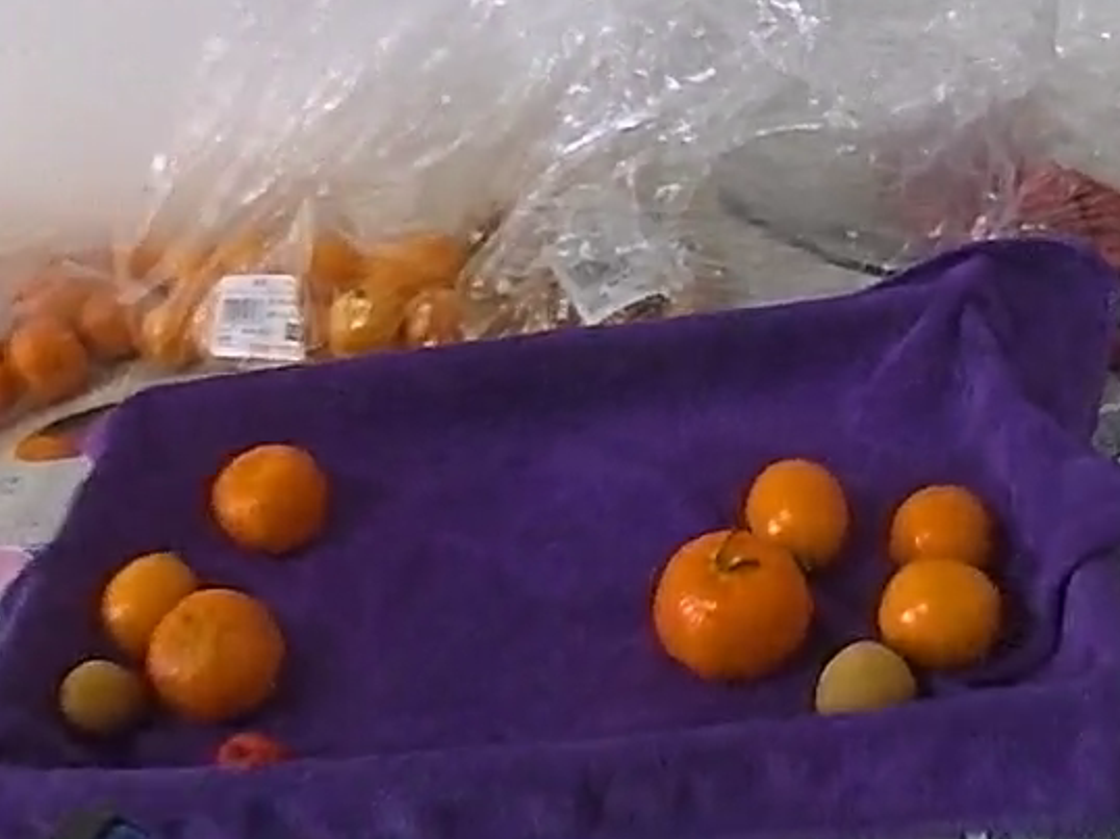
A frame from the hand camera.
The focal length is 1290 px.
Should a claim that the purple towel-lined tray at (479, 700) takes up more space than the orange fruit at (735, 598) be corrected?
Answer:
no
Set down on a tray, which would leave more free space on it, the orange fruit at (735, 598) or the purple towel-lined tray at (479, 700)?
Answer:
the orange fruit
